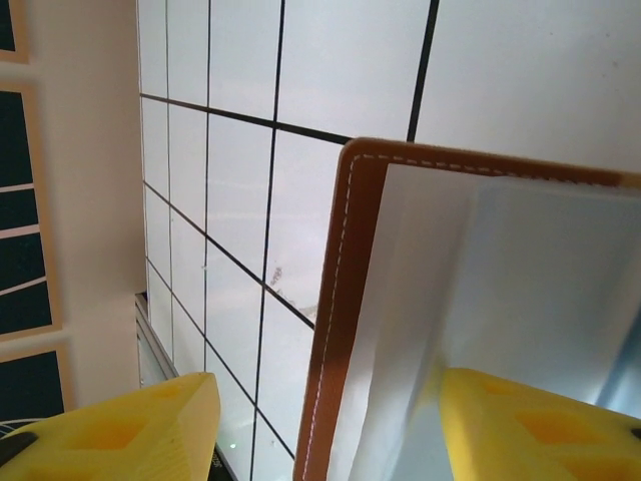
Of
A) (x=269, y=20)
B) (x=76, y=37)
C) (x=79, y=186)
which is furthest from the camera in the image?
(x=79, y=186)

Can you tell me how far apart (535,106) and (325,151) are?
3.85 inches

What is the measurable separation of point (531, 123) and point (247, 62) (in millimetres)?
180

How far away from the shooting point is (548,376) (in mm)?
97

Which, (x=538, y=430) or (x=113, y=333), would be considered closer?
(x=538, y=430)

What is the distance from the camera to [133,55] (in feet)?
1.56

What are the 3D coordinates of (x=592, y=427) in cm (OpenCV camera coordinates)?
(4.4, 3.0, 6.3)

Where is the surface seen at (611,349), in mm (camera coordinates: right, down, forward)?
(71, 25, 95)

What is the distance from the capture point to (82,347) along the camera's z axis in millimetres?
579

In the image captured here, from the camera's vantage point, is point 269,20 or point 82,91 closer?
point 269,20

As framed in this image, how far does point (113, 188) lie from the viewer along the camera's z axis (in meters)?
0.52

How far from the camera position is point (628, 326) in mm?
93

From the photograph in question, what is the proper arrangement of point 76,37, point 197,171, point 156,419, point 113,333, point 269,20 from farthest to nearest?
point 113,333
point 76,37
point 197,171
point 269,20
point 156,419

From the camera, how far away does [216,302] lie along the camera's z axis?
1.081ft

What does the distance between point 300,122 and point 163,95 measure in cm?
24.0

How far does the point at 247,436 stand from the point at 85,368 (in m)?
0.41

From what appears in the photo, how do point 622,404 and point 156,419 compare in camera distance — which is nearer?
point 156,419

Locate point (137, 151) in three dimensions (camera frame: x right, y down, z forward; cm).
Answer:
(-23.9, -12.2, 51.6)

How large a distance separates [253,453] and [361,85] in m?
0.28

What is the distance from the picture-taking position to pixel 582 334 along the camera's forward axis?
3.74 inches

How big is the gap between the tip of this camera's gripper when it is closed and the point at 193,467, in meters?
0.03

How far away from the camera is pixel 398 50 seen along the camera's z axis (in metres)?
0.15

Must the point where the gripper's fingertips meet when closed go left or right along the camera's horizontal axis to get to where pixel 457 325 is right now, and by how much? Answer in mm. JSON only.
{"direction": "right", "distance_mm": 29}

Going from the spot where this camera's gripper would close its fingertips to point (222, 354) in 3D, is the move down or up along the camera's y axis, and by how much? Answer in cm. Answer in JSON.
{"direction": "down", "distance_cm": 5.8}

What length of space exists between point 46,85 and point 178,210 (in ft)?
0.78

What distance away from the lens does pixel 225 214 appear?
29.3 cm

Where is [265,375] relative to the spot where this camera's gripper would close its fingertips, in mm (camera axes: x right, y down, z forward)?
(-39, 55, 178)
